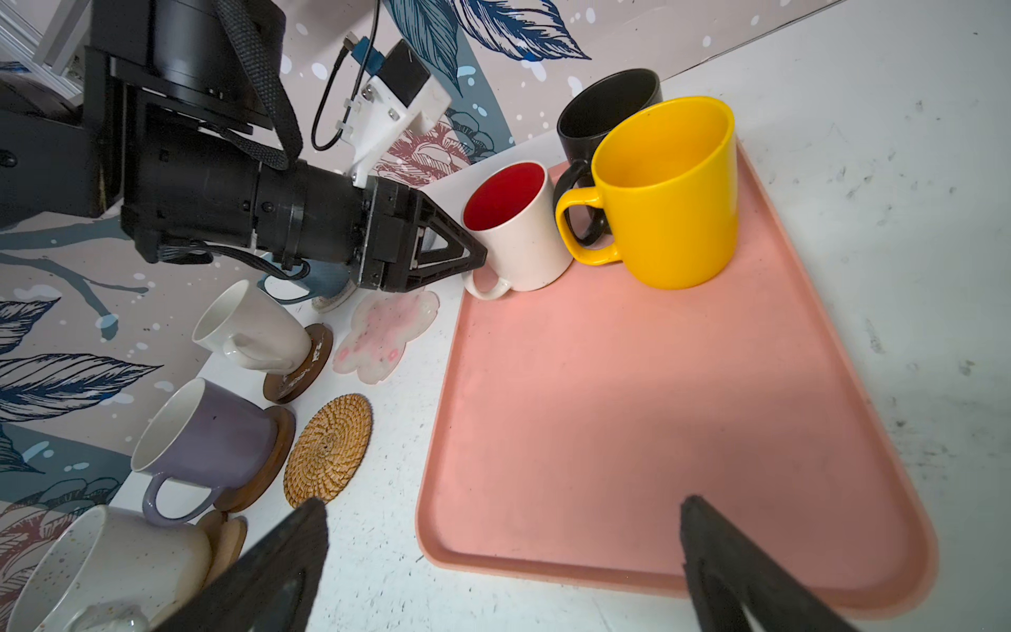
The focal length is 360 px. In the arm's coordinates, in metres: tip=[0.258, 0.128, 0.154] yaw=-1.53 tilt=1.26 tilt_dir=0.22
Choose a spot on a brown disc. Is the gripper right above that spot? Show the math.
Brown disc: pixel (331, 444)
Spot straight below the gripper: (625, 583)
Error right in the image ≈ -0.262 m
Error up in the image ≈ 0.124 m
Image right, in the arm's axes = (cos(yaw), sin(yaw)) = (cos(-1.53), sin(-1.53)) = (0.041, -0.999)
Image up, in the arm's axes = (-sin(yaw), cos(yaw)) = (0.999, 0.041)
Move = error right × image right + error up × image up = -0.262 × (0.041, -0.999) + 0.124 × (0.999, 0.041) = (0.113, 0.267) m
Goal = tip + move = (0.258, 0.128) + (0.113, 0.267) = (0.371, 0.395) m
Distance to move = √(0.113² + 0.267²) = 0.290 m
Lined up (within 0.02 m)? 0.290 ≥ 0.02, so no
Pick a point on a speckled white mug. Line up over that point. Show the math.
Speckled white mug: pixel (121, 571)
Spot straight below the gripper: (625, 583)
Error right in the image ≈ -0.372 m
Error up in the image ≈ 0.024 m
Image right, in the arm's axes = (cos(yaw), sin(yaw)) = (cos(-1.53), sin(-1.53)) = (0.041, -0.999)
Image up, in the arm's axes = (-sin(yaw), cos(yaw)) = (0.999, 0.041)
Move = error right × image right + error up × image up = -0.372 × (0.041, -0.999) + 0.024 × (0.999, 0.041) = (0.009, 0.373) m
Goal = tip + move = (0.258, 0.128) + (0.009, 0.373) = (0.267, 0.501) m
Distance to move = √(0.009² + 0.373²) = 0.373 m
Lined up to begin with (within 0.02 m)? 0.373 ≥ 0.02, so no
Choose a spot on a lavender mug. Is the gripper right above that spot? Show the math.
Lavender mug: pixel (208, 437)
Spot straight below the gripper: (625, 583)
Error right in the image ≈ -0.347 m
Error up in the image ≈ 0.120 m
Image right, in the arm's axes = (cos(yaw), sin(yaw)) = (cos(-1.53), sin(-1.53)) = (0.041, -0.999)
Image up, in the arm's axes = (-sin(yaw), cos(yaw)) = (0.999, 0.041)
Move = error right × image right + error up × image up = -0.347 × (0.041, -0.999) + 0.120 × (0.999, 0.041) = (0.106, 0.352) m
Goal = tip + move = (0.258, 0.128) + (0.106, 0.352) = (0.364, 0.480) m
Distance to move = √(0.106² + 0.352²) = 0.368 m
Lined up (within 0.02 m)? 0.368 ≥ 0.02, so no
